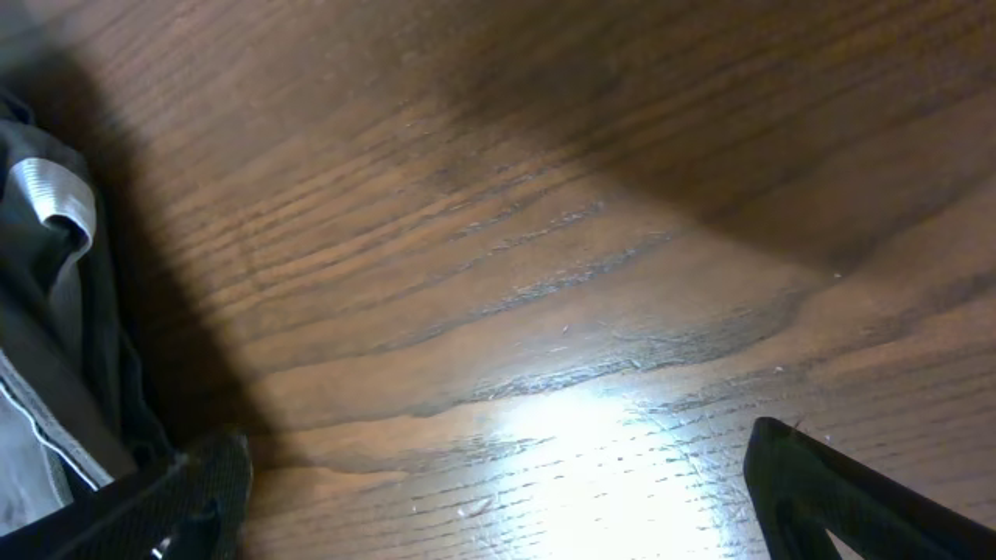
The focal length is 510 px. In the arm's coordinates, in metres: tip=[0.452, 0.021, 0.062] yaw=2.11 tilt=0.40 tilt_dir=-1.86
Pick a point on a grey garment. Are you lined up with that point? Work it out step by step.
Grey garment: at (73, 409)
Where the gripper would land: (556, 356)
Error right in the image ~ -0.151 m
Error up in the image ~ -0.019 m
Image right, in the arm's axes = (cos(yaw), sin(yaw)) = (cos(2.11), sin(2.11)) = (-0.513, 0.858)
Image up, in the arm's axes = (-sin(yaw), cos(yaw)) = (-0.858, -0.513)
Move = error right * image right + error up * image up = -0.151 * (-0.513, 0.858) + (-0.019) * (-0.858, -0.513) = (0.094, -0.120) m
New position = tip + move = (0.452, 0.021) + (0.094, -0.120) = (0.546, -0.099) m
Distance to move = sqrt(0.094**2 + (-0.120)**2) = 0.152 m
Lined up (within 0.02 m)? 0.152 >= 0.02, so no
